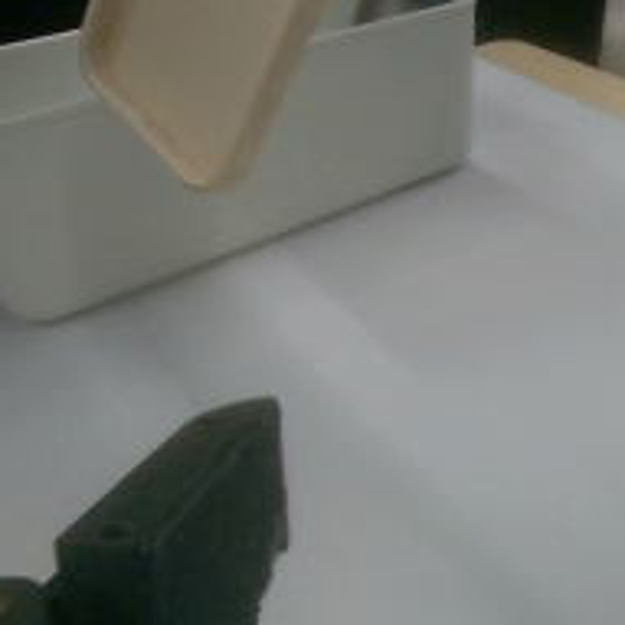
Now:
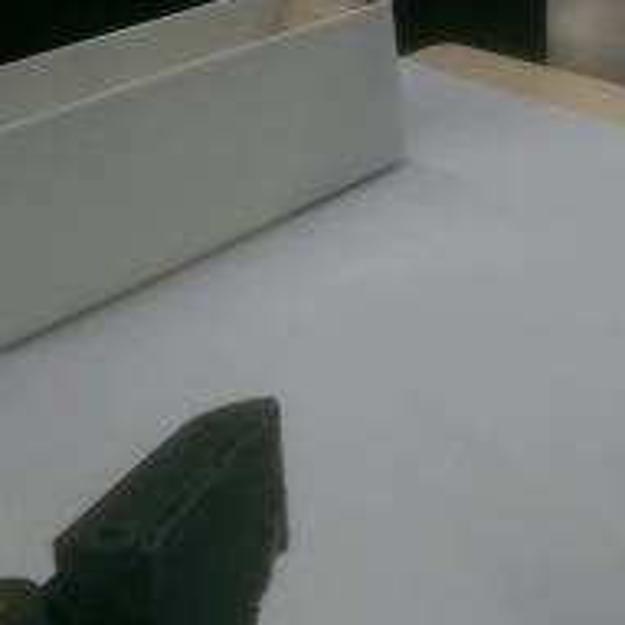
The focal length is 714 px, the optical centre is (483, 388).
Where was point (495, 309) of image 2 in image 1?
[555, 333]
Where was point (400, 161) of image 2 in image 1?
[461, 164]
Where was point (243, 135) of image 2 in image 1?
[311, 126]
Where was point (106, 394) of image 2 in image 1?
[151, 382]
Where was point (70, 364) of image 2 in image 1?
[116, 346]
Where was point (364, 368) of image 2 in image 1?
[418, 382]
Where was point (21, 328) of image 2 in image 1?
[69, 304]
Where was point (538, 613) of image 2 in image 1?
out of view
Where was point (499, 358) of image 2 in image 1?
[556, 386]
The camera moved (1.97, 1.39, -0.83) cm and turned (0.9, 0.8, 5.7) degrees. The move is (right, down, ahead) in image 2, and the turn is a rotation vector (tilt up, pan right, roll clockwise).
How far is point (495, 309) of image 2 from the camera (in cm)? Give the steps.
In image 1: (555, 333)
Lens distortion: small
Corrected for the turn = (555, 333) rotated by (-0.9, -0.8, -5.7) degrees = (540, 338)
Shift in x = 540 − 495 = 45 px
Pixels from centre = 540 − 483 = 57 px
Depth = (focal length × move right − pixels from centre × move ahead) / shift = (714 × 1.97 − 57 × (-0.83)) / 45 = (1406.58 − (-47.31)) / 45 = 1453.89 / 45 = 32.3 cm
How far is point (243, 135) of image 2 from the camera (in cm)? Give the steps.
In image 1: (311, 126)
Lens distortion: small
Corrected for the turn = (311, 126) rotated by (-0.9, -0.8, -5.7) degrees = (277, 156)
Shift in x = 277 − 243 = 34 px
Pixels from centre = 277 − 483 = -206 px
Depth = (focal length × move right − pixels from centre × move ahead) / shift = (714 × 1.97 − (-206) × (-0.83)) / 34 = (1406.58 − 170.98) / 34 = 1235.6 / 34 = 36.3 cm
